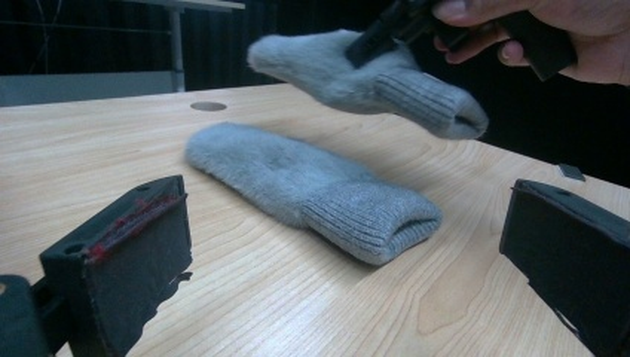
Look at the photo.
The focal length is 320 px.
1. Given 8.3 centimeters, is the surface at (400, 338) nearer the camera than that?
no
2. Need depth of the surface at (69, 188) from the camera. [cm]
Roughly 23.4 centimeters from the viewpoint.
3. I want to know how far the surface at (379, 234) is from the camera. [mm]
It's roughly 184 millimeters from the lens.
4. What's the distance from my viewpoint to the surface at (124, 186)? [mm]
It's about 246 millimeters away.
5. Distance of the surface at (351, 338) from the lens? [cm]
The camera is 15.1 centimeters from the surface at (351, 338).
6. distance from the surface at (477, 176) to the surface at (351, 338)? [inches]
10.4 inches
